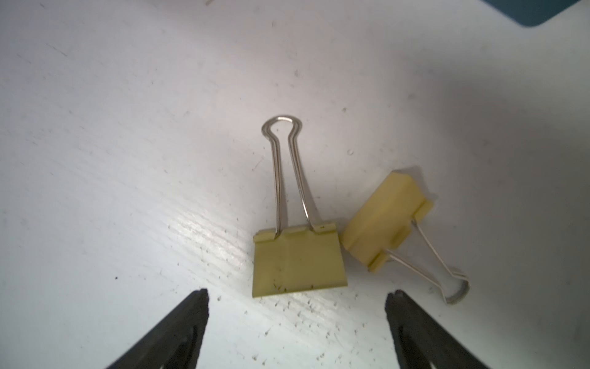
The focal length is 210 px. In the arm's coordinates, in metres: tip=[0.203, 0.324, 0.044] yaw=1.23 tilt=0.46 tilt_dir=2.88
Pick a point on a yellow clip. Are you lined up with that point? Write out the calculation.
Yellow clip: at (298, 255)
Where the gripper would land: (298, 286)
Gap right in the image ≈ 0.001 m
Gap up in the image ≈ 0.013 m
Image right, in the arm's axes = (cos(yaw), sin(yaw)) = (cos(1.23), sin(1.23)) = (0.334, 0.942)
Image up, in the arm's axes = (-sin(yaw), cos(yaw)) = (-0.942, 0.334)
Move = gap right * image right + gap up * image up = 0.001 * (0.334, 0.942) + 0.013 * (-0.942, 0.334) = (-0.012, 0.005) m
New position = tip + move = (0.203, 0.324) + (-0.012, 0.005) = (0.191, 0.329) m
Distance to move = sqrt((-0.012)^2 + 0.005^2) = 0.013 m
Lined up (within 0.02 m)? 0.013 < 0.02, so yes
